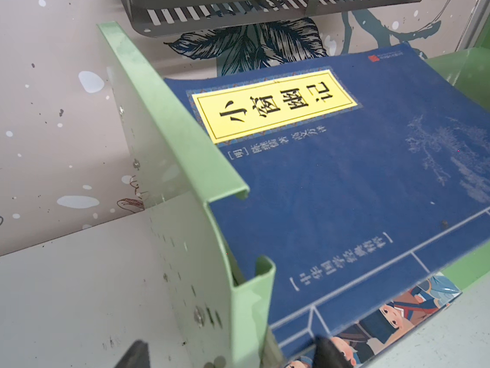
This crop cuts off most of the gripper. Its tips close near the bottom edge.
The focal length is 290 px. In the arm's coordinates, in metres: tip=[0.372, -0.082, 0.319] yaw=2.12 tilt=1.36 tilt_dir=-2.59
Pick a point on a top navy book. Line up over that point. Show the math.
Top navy book: pixel (388, 179)
Where the gripper would land: (227, 353)
Gap right in the picture: about 0.078 m
Gap up in the picture: about 0.067 m
Picture right, in the arm's axes = (cos(yaw), sin(yaw)) = (cos(2.12), sin(2.12)) = (-0.522, 0.853)
Picture up, in the arm's axes = (-sin(yaw), cos(yaw)) = (-0.853, -0.522)
Move = gap right * picture right + gap up * picture up = 0.078 * (-0.522, 0.853) + 0.067 * (-0.853, -0.522) = (-0.098, 0.032) m
Goal = tip + move = (0.372, -0.082) + (-0.098, 0.032) = (0.274, -0.050) m
Length of the move = sqrt((-0.098)^2 + 0.032^2) = 0.103 m
Lined up to begin with (within 0.02 m)? 0.103 >= 0.02, so no
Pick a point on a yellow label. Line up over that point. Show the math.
Yellow label: pixel (241, 111)
Where the gripper would land: (227, 353)
Gap right in the picture: about 0.009 m
Gap up in the picture: about 0.102 m
Picture right, in the arm's axes = (cos(yaw), sin(yaw)) = (cos(2.12), sin(2.12)) = (-0.522, 0.853)
Picture up, in the arm's axes = (-sin(yaw), cos(yaw)) = (-0.853, -0.522)
Move = gap right * picture right + gap up * picture up = 0.009 * (-0.522, 0.853) + 0.102 * (-0.853, -0.522) = (-0.092, -0.046) m
Goal = tip + move = (0.372, -0.082) + (-0.092, -0.046) = (0.280, -0.128) m
Length of the move = sqrt((-0.092)^2 + (-0.046)^2) = 0.103 m
Lined up to begin with (within 0.02 m)? 0.103 >= 0.02, so no
